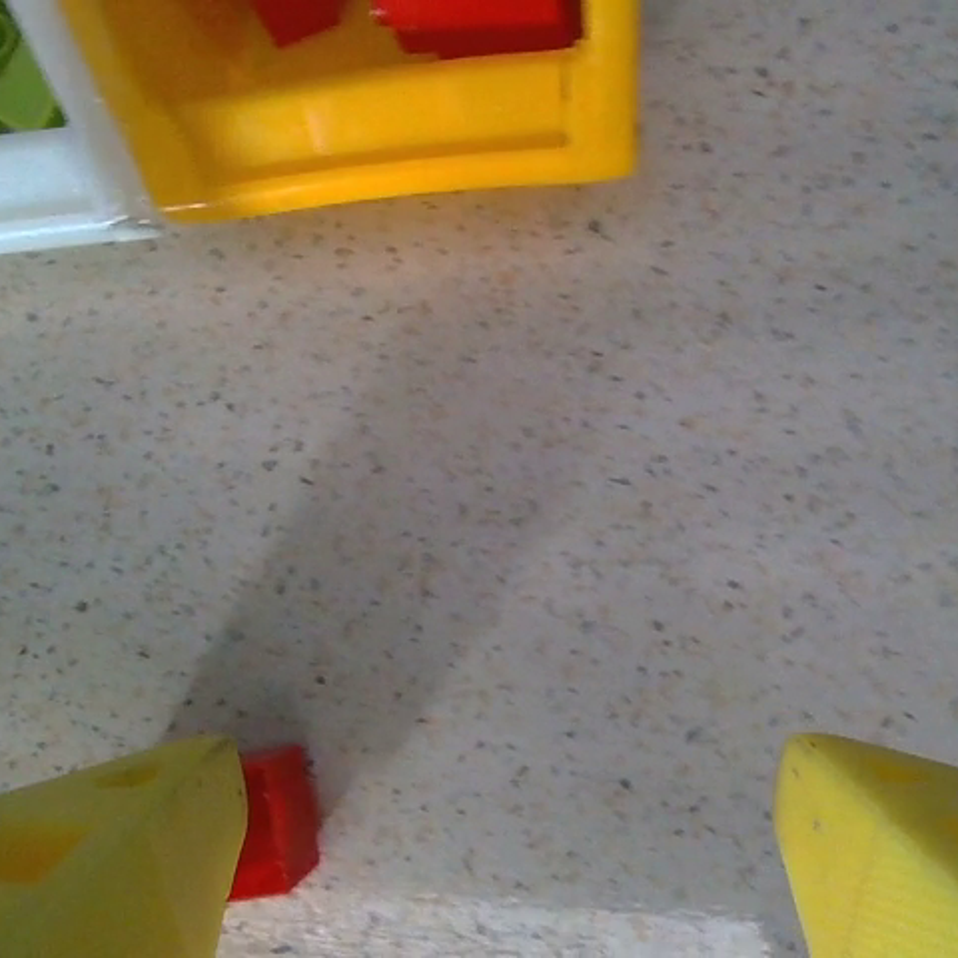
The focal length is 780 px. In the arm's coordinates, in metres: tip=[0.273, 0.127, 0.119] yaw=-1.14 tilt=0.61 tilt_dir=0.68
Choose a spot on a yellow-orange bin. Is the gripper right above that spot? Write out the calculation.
Yellow-orange bin: pixel (242, 128)
Going straight down, the gripper lands at: (580, 675)
Gap right in the image ≈ -0.071 m
Gap up in the image ≈ 0.130 m
Image right, in the arm's axes = (cos(yaw), sin(yaw)) = (cos(-1.14), sin(-1.14)) = (0.418, -0.909)
Image up, in the arm's axes = (-sin(yaw), cos(yaw)) = (0.909, 0.418)
Move = gap right × image right + gap up × image up = -0.071 × (0.418, -0.909) + 0.130 × (0.909, 0.418) = (0.088, 0.119) m
New position = tip + move = (0.273, 0.127) + (0.088, 0.119) = (0.361, 0.246) m
Distance to move = √(0.088² + 0.119²) = 0.148 m
Lined up (within 0.02 m)? 0.148 ≥ 0.02, so no
